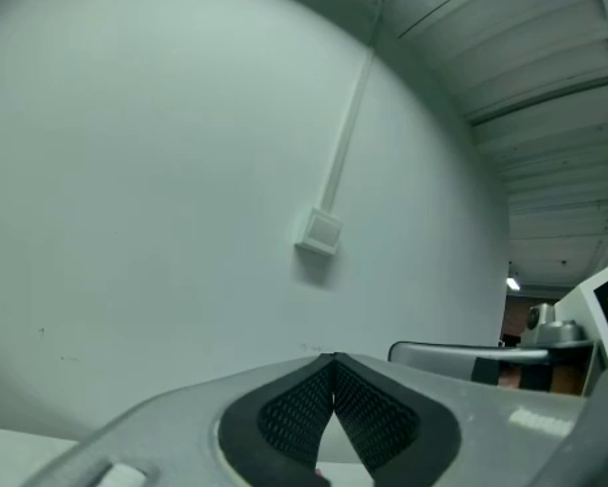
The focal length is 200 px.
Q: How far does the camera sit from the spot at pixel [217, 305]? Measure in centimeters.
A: 36.9 cm
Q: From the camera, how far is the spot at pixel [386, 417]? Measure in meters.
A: 0.055 m
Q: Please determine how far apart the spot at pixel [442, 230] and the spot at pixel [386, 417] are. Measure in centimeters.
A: 87.3 cm
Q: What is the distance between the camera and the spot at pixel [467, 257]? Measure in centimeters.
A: 83.0 cm
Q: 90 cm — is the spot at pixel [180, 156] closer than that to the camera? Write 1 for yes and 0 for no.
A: 1
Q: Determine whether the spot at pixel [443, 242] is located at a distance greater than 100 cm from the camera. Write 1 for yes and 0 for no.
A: 0
